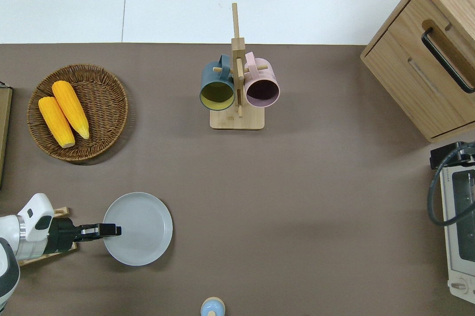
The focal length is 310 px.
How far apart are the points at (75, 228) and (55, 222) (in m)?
0.041
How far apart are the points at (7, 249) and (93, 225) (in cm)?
19.2
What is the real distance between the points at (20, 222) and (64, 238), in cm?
8.6
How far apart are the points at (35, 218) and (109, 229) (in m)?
0.166
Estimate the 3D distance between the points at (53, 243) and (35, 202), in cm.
9.1
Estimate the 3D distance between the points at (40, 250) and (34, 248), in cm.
1.2
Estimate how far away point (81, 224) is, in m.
0.679
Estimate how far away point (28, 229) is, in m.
0.569
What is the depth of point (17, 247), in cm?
55.7
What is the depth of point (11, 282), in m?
0.493
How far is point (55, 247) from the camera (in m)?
0.617
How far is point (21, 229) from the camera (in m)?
0.567
